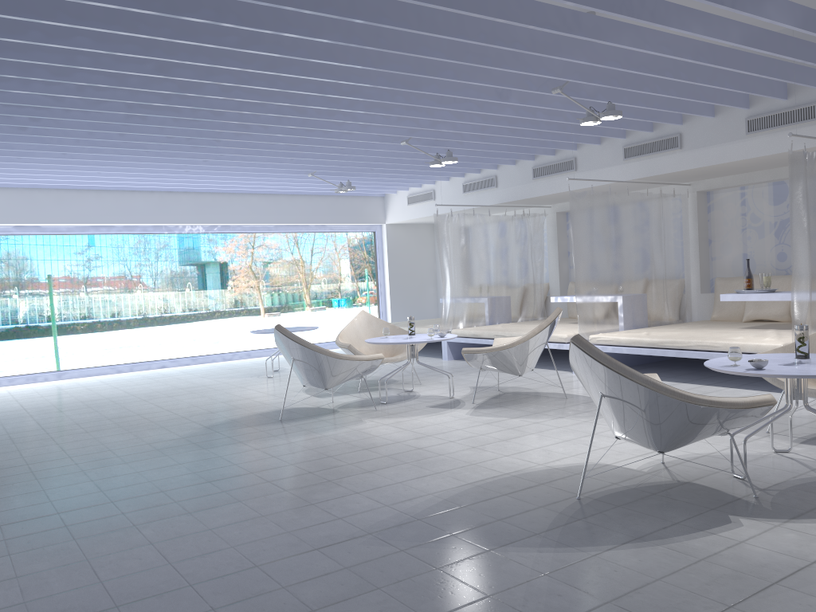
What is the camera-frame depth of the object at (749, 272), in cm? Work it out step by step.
Edges: (749, 258), (749, 290)
Real size across the view ≈ 29.6 cm
Size in the image = 290 - 258 = 32 px
Focal length ≈ 710 px
Distance = focal length * real size / size in the image = 710 * 29.6 / 32 = 656.8 cm
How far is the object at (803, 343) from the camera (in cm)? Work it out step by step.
Edges: (801, 324), (802, 359)
Real size across the view ≈ 17.6 cm
Size in the image = sqrt((802 - 801)^2 + (359 - 324)^2) = 35 px
Distance = focal length * real size / size in the image = 710 * 17.6 / 35 = 357.0 cm
